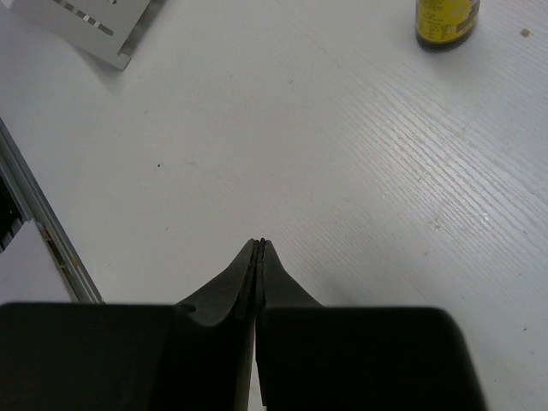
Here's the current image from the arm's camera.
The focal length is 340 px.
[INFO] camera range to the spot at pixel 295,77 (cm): 32.3
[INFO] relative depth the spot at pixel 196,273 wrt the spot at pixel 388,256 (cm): 7.9
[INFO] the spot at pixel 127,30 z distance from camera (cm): 38.8
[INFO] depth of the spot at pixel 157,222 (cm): 38.6
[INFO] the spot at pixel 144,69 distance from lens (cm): 40.8
